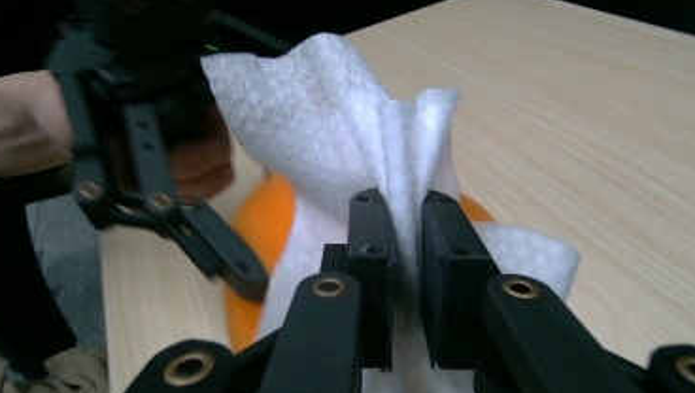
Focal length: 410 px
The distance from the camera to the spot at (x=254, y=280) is 4.7 inches.
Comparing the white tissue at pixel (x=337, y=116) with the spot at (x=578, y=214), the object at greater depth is the spot at (x=578, y=214).
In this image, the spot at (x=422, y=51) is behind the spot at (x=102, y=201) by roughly 13.8 inches.
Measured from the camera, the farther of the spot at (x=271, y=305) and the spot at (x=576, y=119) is the spot at (x=576, y=119).
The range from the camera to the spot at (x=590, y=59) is 16.4 inches.
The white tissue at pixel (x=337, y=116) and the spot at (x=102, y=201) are 3.2 inches apart.
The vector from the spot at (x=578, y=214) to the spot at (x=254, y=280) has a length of 9.3 inches.
